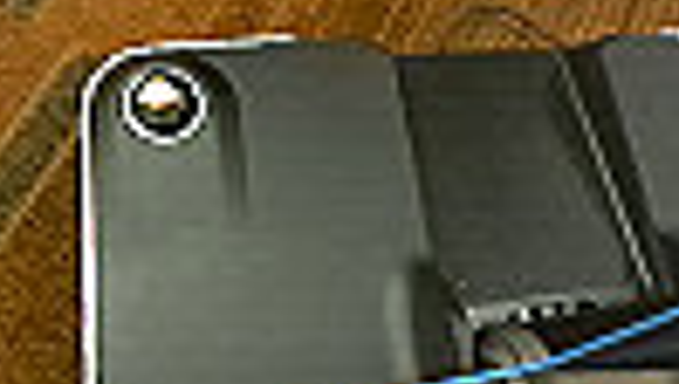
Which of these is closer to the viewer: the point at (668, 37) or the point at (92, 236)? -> the point at (92, 236)
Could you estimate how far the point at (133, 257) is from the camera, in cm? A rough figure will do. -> approx. 42 centimetres
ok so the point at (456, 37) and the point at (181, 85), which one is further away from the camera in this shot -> the point at (456, 37)
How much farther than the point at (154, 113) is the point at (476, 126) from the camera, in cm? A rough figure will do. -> approx. 8 centimetres
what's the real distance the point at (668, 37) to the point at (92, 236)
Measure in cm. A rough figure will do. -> approx. 50 centimetres
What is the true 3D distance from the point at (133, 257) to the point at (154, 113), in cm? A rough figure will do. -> approx. 10 centimetres
